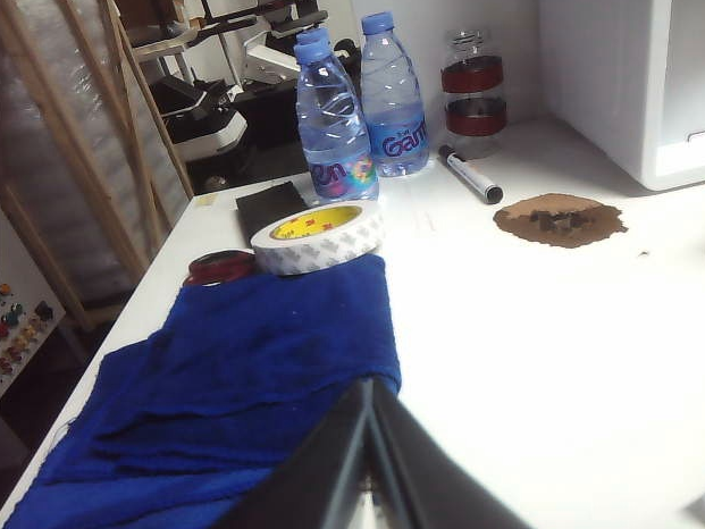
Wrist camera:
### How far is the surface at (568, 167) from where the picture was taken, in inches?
Around 19.1 inches.

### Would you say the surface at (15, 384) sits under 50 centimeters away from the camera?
Nope.

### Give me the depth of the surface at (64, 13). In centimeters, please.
Around 107.0 centimeters.

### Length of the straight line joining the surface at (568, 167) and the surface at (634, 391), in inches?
Around 11.1 inches.

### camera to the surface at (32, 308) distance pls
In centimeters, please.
Around 115.4 centimeters.

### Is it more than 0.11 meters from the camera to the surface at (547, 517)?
Yep.

